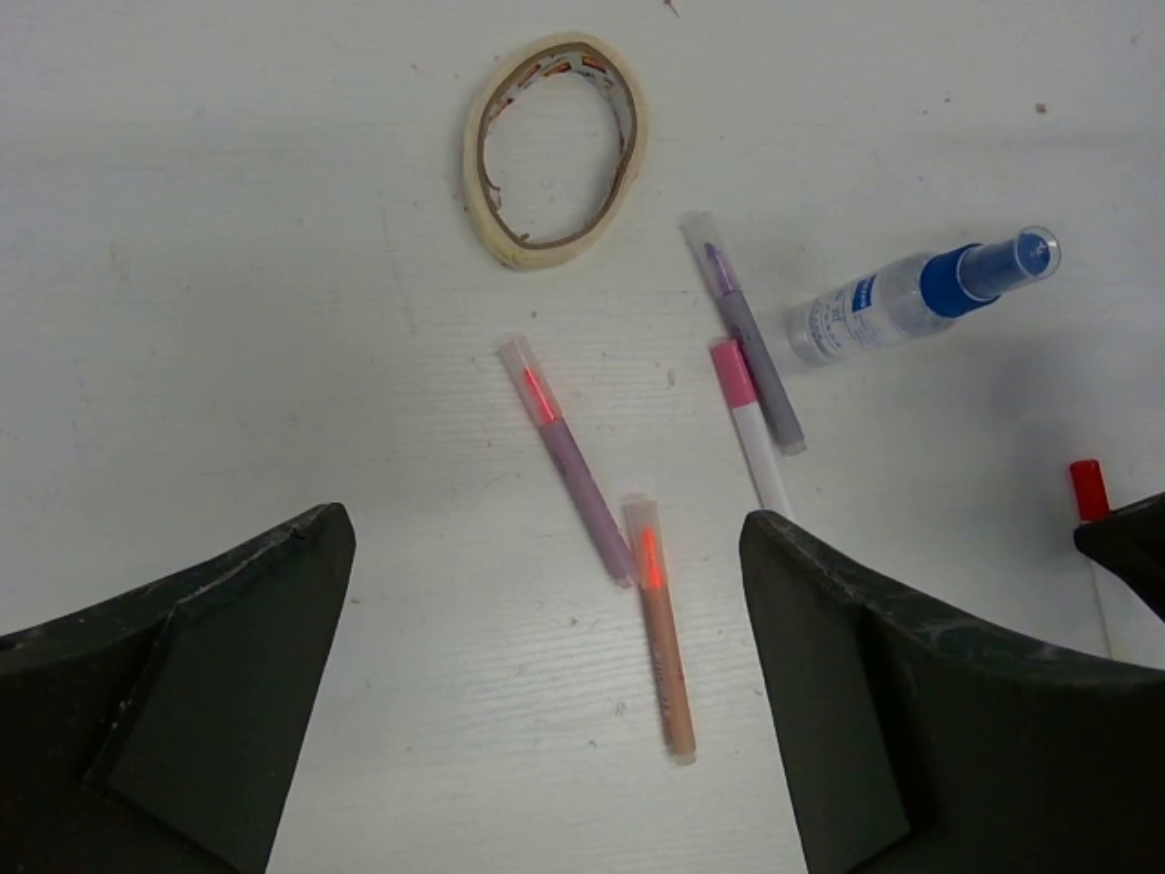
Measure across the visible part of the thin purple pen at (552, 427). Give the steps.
Real span ~ 12.0 cm
Endpoints: (509, 341), (631, 585)
Span in the image = sqrt((631 - 509)**2 + (585 - 341)**2) = 273 px
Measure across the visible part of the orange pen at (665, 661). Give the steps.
Real span ~ 12.3 cm
Endpoints: (638, 498), (682, 764)
Span in the image = sqrt((682 - 638)**2 + (764 - 498)**2) = 270 px
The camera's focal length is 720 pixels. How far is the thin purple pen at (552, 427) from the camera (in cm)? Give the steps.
Depth = focal length * real span / span in the image = 720 * 12.0 / 273 = 31.6 cm
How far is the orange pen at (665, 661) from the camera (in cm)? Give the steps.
Depth = focal length * real span / span in the image = 720 * 12.3 / 270 = 32.8 cm
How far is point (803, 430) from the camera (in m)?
0.342
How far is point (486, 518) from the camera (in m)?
0.314
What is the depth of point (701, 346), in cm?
33.4
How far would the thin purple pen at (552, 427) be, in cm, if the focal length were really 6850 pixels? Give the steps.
Depth = focal length * real span / span in the image = 6850 * 12.0 / 273 = 301.1 cm
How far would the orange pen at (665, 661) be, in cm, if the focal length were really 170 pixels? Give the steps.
Depth = focal length * real span / span in the image = 170 * 12.3 / 270 = 7.7 cm
